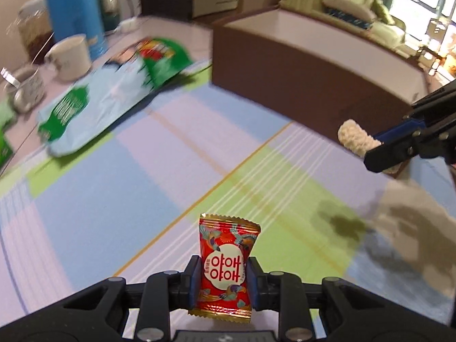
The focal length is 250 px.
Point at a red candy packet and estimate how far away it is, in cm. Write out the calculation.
Position in the image: (225, 266)
Edge pixels: (218, 318), (231, 216)
Apparent span = sqrt((231 - 218)^2 + (318 - 216)^2) = 103 px
Actual span ≈ 6.5 cm
Distance from the camera = focal length * actual span / apparent span = 250 * 6.5 / 103 = 15.8 cm
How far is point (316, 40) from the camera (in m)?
0.439
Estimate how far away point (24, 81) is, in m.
0.362
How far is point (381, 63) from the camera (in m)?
0.387
